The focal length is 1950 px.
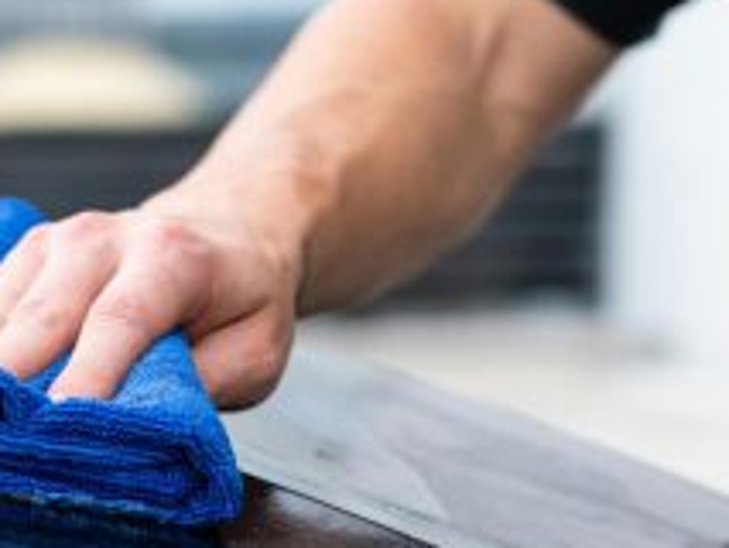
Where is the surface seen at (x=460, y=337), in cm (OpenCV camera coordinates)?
(32, 21, 640)

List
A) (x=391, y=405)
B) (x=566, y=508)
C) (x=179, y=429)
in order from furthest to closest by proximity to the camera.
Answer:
(x=391, y=405)
(x=566, y=508)
(x=179, y=429)

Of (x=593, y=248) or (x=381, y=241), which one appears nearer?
(x=381, y=241)

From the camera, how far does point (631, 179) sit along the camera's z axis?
642 cm

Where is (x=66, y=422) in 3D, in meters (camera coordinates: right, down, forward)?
(-0.11, 0.06, 0.75)

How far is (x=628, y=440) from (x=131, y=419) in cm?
432

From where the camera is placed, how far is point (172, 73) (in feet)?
21.2

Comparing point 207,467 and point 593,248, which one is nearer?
point 207,467

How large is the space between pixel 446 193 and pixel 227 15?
5.08m

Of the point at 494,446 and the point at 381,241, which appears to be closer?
the point at 494,446

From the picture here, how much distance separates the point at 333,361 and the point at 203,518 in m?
0.45

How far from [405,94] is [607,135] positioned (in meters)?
5.31

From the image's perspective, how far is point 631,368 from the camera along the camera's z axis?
6.02 meters

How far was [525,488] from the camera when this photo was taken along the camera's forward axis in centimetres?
90

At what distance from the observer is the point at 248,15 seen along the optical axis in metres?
6.39

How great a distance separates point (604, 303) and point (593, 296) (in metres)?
0.06

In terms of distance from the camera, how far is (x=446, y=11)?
1426 mm

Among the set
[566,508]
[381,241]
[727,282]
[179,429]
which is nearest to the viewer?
[179,429]

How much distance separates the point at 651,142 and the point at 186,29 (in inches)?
61.6

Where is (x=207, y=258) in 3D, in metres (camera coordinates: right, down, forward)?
(-0.08, -0.01, 0.96)

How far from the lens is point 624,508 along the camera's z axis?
2.97 ft

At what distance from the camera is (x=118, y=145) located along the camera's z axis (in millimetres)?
6366

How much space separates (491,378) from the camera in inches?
227
